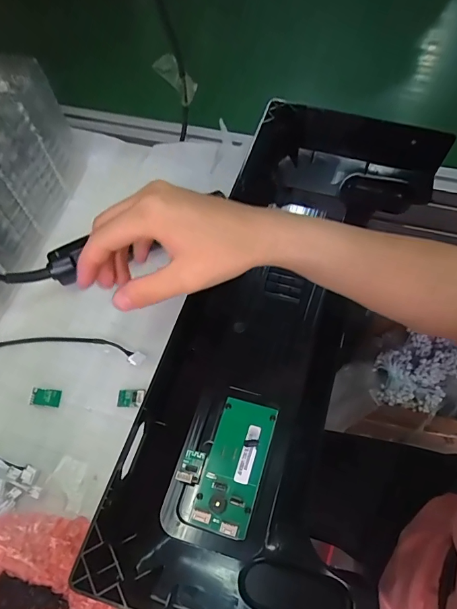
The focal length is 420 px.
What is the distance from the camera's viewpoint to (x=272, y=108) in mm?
486

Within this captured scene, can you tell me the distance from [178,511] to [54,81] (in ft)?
4.584

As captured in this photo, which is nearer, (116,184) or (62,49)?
(116,184)

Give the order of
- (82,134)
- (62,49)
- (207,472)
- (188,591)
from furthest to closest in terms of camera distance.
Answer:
1. (62,49)
2. (82,134)
3. (207,472)
4. (188,591)

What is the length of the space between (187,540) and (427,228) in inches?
18.95

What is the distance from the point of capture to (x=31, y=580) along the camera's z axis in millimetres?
262

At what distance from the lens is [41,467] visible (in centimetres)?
34.3

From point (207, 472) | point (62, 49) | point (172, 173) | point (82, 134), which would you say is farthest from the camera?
point (62, 49)

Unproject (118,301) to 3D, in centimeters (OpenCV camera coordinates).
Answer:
(-7.6, -0.1, 29.4)

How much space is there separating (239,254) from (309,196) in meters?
0.242

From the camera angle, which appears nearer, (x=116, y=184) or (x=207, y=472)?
(x=207, y=472)

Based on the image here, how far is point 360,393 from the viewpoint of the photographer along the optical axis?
3.123 feet

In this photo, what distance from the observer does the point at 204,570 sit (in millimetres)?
286

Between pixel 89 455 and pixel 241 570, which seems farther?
pixel 89 455

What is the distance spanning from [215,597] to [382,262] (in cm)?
27.4

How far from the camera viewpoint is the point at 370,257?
1.032 feet

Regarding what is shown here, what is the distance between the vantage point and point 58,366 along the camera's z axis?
0.398 meters

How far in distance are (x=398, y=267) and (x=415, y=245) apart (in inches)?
1.72

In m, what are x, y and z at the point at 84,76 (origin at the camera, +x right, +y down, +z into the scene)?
(-0.418, -0.650, 1.325)

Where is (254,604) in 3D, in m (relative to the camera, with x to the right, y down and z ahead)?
(0.019, 0.217, 0.273)

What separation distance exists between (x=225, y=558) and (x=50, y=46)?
141.7 centimetres

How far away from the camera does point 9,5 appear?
1.220 metres

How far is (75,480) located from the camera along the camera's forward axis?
1.113 ft
